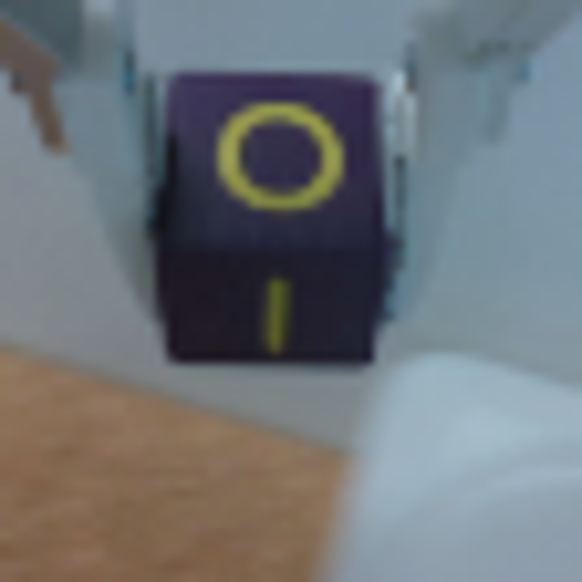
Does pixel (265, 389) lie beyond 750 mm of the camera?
no
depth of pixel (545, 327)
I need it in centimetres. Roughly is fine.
35 cm
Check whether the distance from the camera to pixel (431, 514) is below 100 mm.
no
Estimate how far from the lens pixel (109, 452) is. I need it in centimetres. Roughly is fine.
38 cm
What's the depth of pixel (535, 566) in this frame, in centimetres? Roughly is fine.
26 cm
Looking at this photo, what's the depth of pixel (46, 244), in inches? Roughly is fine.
15 in
